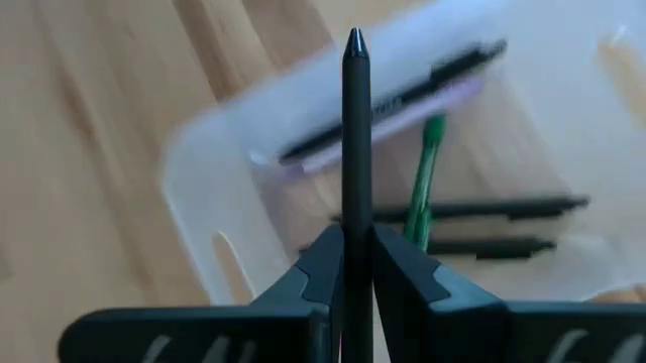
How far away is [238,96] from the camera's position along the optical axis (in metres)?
0.220

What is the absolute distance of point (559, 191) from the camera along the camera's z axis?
7.61 inches

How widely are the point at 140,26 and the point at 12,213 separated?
16.2 centimetres

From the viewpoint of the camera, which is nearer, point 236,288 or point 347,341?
point 347,341

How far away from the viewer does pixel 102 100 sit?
23.1cm

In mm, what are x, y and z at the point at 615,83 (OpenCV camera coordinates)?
(172, -60, 195)

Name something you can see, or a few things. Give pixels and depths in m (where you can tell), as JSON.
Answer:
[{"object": "black pen", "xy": [355, 131], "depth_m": 0.100}, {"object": "clear bin", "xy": [218, 237]}, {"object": "green pen", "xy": [426, 172], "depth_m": 0.192}]

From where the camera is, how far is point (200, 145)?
22.0cm

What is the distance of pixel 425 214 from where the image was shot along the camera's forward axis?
19.0cm

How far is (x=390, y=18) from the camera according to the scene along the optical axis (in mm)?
213

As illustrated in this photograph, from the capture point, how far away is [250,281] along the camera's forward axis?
0.209 meters

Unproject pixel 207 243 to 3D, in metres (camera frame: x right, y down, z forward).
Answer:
(-0.079, 0.039, 0.214)

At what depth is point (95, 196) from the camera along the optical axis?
225 millimetres

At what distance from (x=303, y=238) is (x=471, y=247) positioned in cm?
10.2

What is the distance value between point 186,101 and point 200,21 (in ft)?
0.188

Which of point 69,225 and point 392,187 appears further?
point 69,225

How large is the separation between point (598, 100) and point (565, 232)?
82 mm

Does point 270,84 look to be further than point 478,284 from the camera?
Yes
